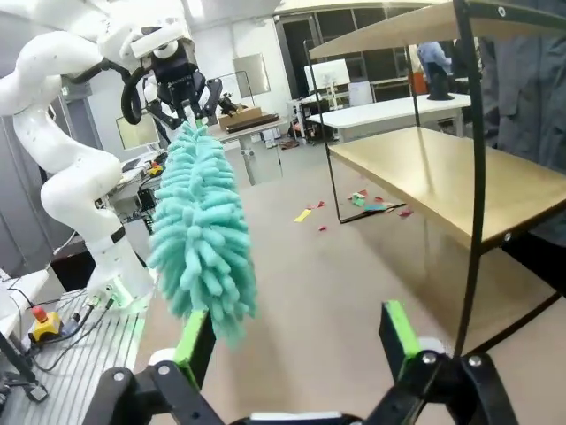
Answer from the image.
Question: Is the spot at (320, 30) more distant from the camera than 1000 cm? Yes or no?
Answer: no

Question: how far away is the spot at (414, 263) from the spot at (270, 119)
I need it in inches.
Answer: approximately 75.9 in

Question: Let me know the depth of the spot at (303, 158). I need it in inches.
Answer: approximately 178.2 in

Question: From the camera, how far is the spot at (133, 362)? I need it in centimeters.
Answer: approximately 59.2 cm

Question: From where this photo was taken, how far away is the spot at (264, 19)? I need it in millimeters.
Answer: approximately 5378 mm

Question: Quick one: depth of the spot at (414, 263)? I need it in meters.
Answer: approximately 0.473 m

